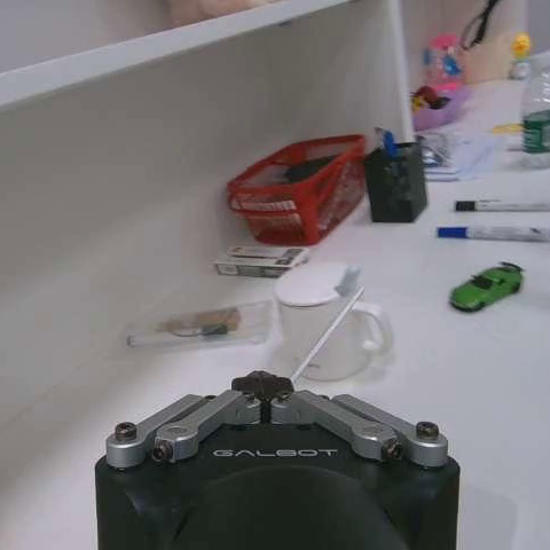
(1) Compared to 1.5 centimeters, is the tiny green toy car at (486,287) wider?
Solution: yep
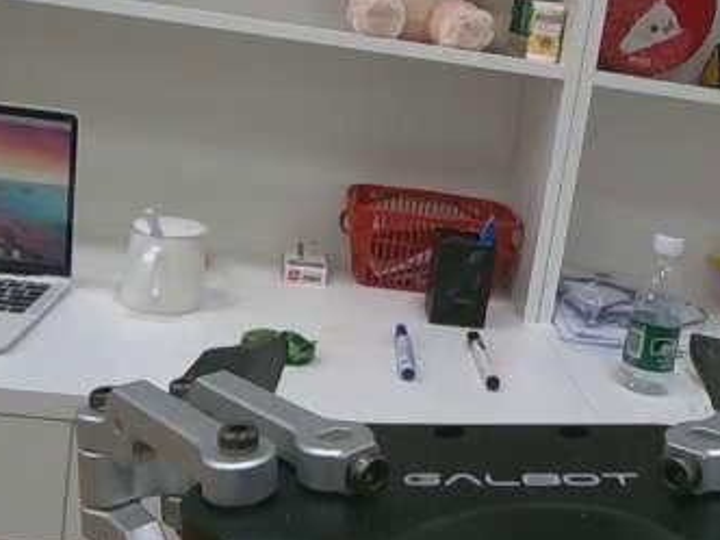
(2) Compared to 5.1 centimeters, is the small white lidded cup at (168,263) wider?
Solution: yep
